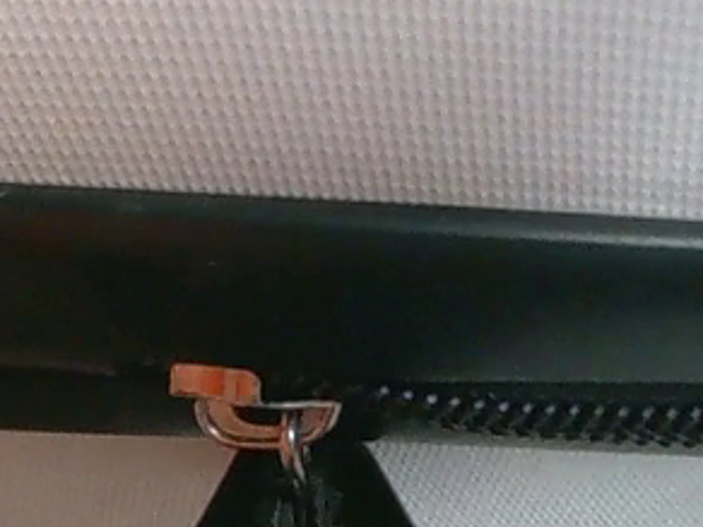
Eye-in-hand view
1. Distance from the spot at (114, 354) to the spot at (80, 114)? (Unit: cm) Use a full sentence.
Between the spot at (80, 114) and the spot at (114, 354), the distance is 2.2 cm.
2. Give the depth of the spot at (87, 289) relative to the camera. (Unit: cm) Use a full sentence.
The spot at (87, 289) is at a depth of 7.9 cm.
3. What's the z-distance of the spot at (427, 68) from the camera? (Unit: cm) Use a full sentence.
From the lens, the spot at (427, 68) is about 7.3 cm away.
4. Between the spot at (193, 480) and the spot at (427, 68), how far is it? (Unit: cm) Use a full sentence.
The straight-line distance between the spot at (427, 68) and the spot at (193, 480) is 6.1 cm.
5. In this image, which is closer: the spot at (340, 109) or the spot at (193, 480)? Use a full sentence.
Depth-wise, of the spot at (340, 109) and the spot at (193, 480), the nearer is the spot at (340, 109).
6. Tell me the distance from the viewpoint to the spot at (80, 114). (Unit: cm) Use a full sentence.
Along the camera's viewing axis, the spot at (80, 114) is 7.5 cm out.
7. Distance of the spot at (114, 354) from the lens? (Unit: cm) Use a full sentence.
In camera coordinates, the spot at (114, 354) has a depth of 8.3 cm.
